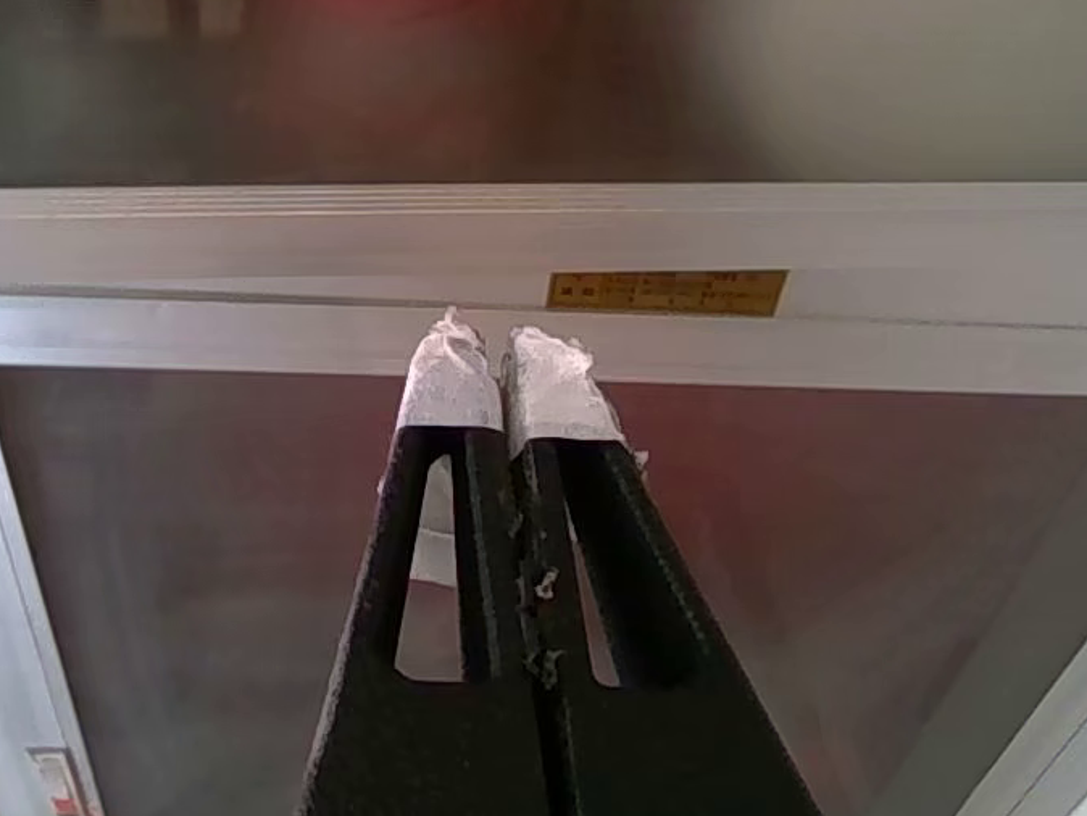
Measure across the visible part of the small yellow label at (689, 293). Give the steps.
Actual span ≈ 8.6 cm
Edges: (549, 293), (781, 293)
Apparent span = 781 − 549 = 232 px
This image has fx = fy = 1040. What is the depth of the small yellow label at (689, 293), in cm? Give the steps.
Distance from the camera = focal length × actual span / apparent span = 1040 × 8.6 / 232 = 38.6 cm
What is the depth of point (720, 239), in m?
0.368
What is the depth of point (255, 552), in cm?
47.8
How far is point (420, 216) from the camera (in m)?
0.363
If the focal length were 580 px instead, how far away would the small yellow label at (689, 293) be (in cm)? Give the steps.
Distance from the camera = focal length × actual span / apparent span = 580 × 8.6 / 232 = 21.5 cm
